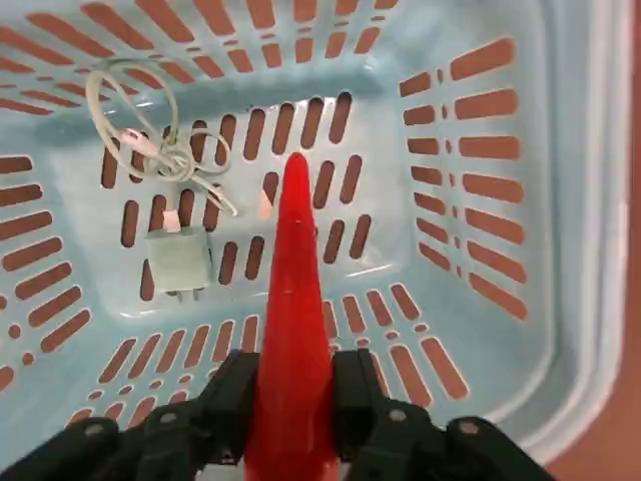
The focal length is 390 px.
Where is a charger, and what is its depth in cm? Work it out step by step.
Location: (180, 263)
Endpoints: (149, 264), (209, 257)
Size in the image = √((209 − 149)² + (264 − 257)²) = 60 px
Real size ≈ 4.4 cm
Depth = focal length × real size ÷ size in the image = 390 × 4.4 ÷ 60 = 28.6 cm
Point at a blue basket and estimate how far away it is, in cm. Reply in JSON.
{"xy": [561, 251], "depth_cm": 15.2}
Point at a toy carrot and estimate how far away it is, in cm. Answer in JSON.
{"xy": [293, 311], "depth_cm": 13.7}
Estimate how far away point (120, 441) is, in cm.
9.3
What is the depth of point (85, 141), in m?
0.281
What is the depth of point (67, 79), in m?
0.200
